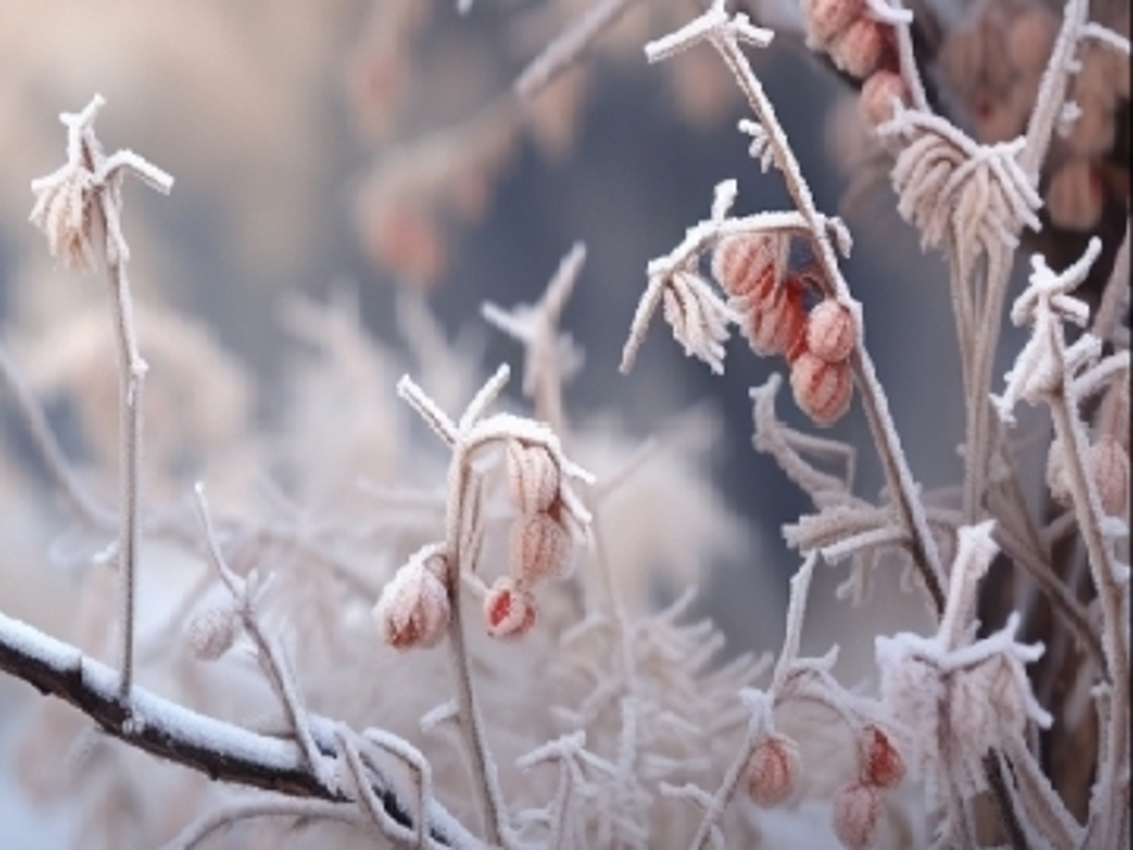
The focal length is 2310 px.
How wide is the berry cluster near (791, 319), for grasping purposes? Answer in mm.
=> It's about 13 millimetres across.
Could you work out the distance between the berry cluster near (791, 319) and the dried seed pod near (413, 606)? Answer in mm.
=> They're about 64 millimetres apart.
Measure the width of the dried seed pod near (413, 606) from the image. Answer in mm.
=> Around 10 millimetres across.
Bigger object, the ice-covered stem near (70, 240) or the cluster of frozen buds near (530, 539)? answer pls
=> That's the ice-covered stem.
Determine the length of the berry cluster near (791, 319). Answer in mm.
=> I'd put the berry cluster near (791, 319) at 28 millimetres.
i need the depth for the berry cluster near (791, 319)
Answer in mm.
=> 312 millimetres or so.
